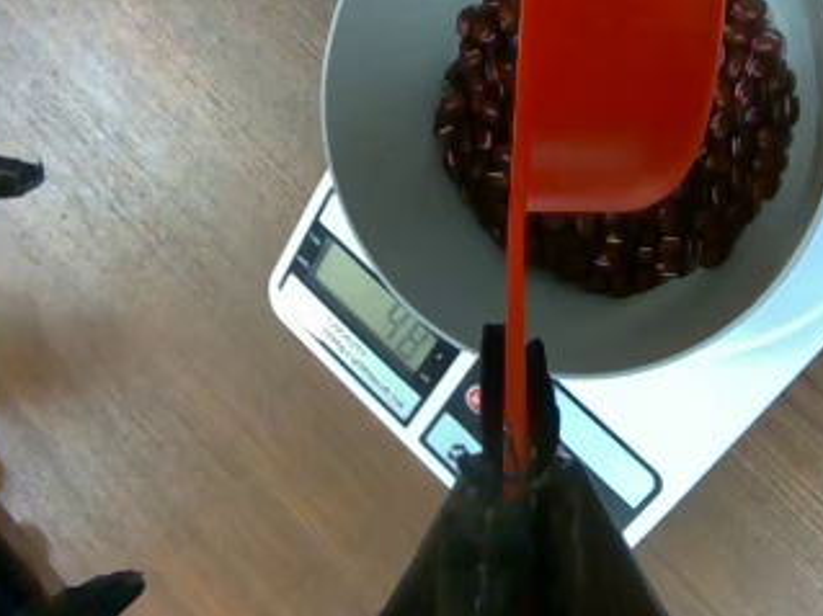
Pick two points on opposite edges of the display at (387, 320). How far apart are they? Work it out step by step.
Physical size ≈ 5.0 cm
Edge pixels: (320, 255), (424, 356)
Apparent size = √((424 − 320)² + (356 − 255)²) = 145 px
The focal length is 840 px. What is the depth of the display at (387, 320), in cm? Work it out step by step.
Distance from the camera = focal length × physical size / apparent size = 840 × 5.0 / 145 = 29.0 cm
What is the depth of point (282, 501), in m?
0.330
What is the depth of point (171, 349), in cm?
34.5
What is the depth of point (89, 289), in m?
0.360
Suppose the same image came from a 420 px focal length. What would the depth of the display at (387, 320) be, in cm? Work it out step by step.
Distance from the camera = focal length × physical size / apparent size = 420 × 5.0 / 145 = 14.5 cm
